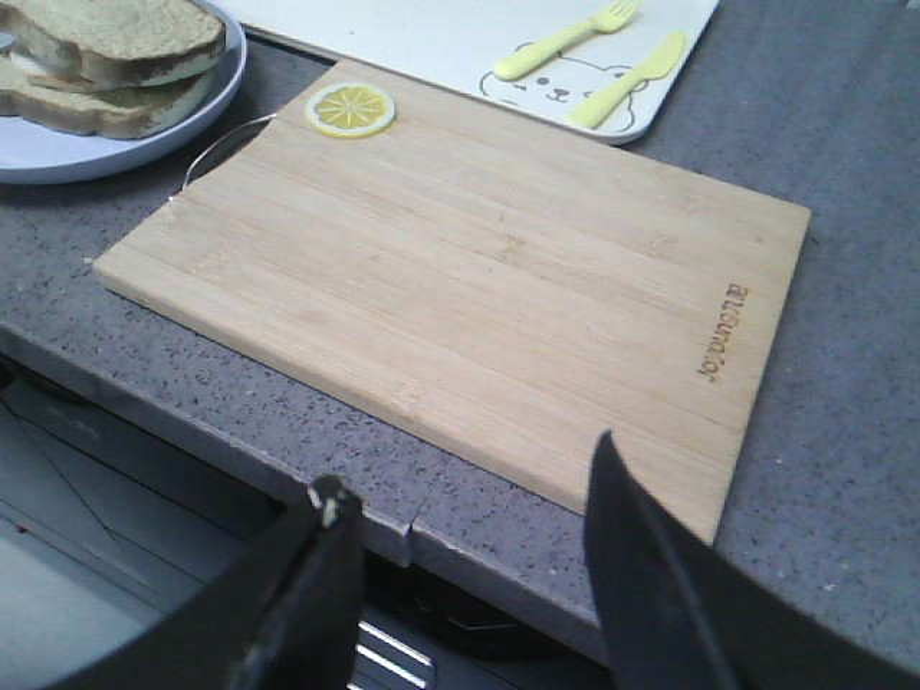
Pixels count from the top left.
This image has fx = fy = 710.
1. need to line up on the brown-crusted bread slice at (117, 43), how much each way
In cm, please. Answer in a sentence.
The offset is 21.1cm to the left and 8.0cm up.
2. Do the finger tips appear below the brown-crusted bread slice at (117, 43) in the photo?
Yes.
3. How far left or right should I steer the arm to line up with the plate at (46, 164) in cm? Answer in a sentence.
That's 23.6cm to the left.
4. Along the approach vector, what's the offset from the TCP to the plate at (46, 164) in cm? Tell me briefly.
Around 31.0cm forward.
